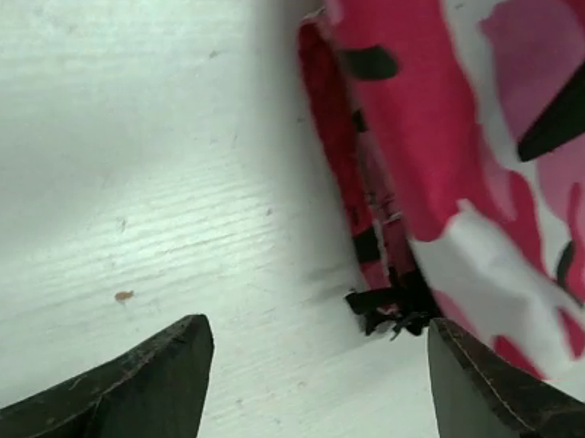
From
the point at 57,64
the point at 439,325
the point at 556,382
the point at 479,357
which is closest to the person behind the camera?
the point at 479,357

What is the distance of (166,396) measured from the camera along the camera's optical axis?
112 mm

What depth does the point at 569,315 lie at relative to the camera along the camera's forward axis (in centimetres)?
24.8

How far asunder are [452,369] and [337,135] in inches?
6.44

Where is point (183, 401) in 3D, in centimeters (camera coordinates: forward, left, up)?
(12.4, 2.4, -4.0)

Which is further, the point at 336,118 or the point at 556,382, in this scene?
the point at 556,382

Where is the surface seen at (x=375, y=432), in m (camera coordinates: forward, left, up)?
(0.322, -0.048, -0.125)

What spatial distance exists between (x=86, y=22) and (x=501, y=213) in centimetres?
18.2

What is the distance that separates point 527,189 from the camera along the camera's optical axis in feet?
0.88

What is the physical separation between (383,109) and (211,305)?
110 mm

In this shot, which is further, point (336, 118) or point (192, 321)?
point (336, 118)

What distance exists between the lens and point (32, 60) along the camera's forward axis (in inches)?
7.81

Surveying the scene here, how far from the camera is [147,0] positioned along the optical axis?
212 millimetres

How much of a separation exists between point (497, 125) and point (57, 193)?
18.4cm

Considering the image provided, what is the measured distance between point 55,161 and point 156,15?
6.3 centimetres

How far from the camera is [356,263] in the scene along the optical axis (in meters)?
0.29

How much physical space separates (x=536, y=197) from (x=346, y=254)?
0.10m

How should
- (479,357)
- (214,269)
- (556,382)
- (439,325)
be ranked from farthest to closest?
(556,382) > (214,269) > (439,325) > (479,357)

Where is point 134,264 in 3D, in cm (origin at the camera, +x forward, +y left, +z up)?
(22.9, 6.2, -1.8)

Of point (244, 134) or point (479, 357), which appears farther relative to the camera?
point (244, 134)

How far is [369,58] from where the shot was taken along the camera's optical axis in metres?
0.21

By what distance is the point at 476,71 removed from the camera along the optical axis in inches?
9.69

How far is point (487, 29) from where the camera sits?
0.25 metres
